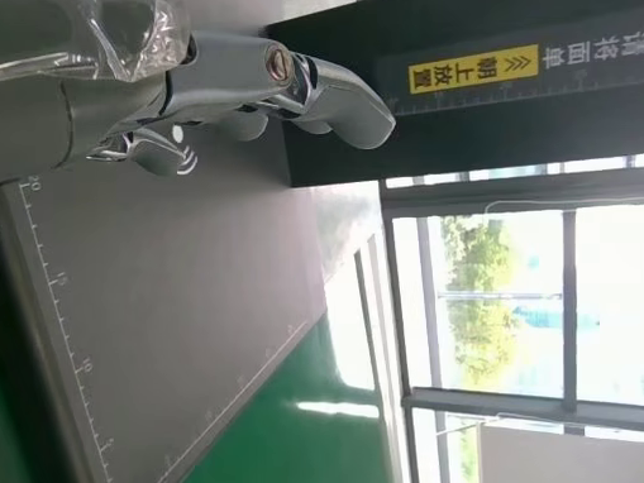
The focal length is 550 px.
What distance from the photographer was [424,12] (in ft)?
1.403

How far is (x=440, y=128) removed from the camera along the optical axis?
1.447ft

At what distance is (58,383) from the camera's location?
0.226m

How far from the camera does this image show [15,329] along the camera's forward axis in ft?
0.710
